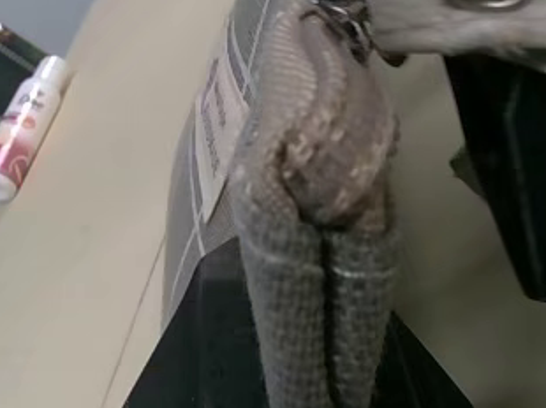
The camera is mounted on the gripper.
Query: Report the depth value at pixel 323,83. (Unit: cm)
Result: 6.2 cm from the camera.
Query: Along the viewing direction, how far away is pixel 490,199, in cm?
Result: Somewhere near 8.0 cm.
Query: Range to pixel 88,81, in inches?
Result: Pixel 88,81 sits about 22.2 in away.
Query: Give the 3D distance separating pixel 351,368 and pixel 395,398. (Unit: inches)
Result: Approximately 0.5 in.
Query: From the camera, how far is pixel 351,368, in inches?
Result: It's about 2.3 in away.
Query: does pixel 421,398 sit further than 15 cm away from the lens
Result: no
